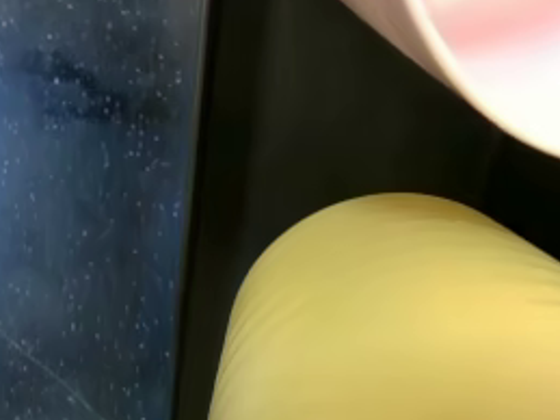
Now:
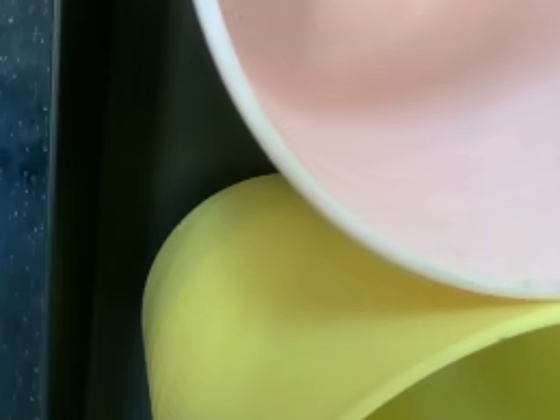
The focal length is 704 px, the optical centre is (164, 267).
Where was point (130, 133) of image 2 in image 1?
[236, 78]
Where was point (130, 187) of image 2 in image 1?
[234, 128]
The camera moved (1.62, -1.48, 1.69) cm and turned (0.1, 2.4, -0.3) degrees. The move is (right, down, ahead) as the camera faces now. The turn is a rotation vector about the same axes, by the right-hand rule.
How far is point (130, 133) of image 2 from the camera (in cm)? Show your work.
In image 1: (236, 78)
Lens distortion: small
With the camera's turn undone = (236, 78) rotated by (-0.1, -2.4, 0.3) degrees = (207, 80)
Shift in x = 207 - 130 = 77 px
Pixels from centre = 207 - 164 = 43 px
Depth = (focal length * move right - pixels from centre * move ahead) / shift = (704 * 1.62 - 43 * 1.69) / 77 = (1140.48 - 72.67) / 77 = 1067.81 / 77 = 13.9 cm
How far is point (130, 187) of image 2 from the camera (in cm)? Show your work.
In image 1: (234, 128)
Lens distortion: small
With the camera's turn undone = (234, 128) rotated by (-0.1, -2.4, 0.3) degrees = (205, 130)
Shift in x = 205 - 130 = 75 px
Pixels from centre = 205 - 164 = 41 px
Depth = (focal length * move right - pixels from centre * move ahead) / shift = (704 * 1.62 - 41 * 1.69) / 75 = (1140.48 - 69.29) / 75 = 1071.19 / 75 = 14.3 cm
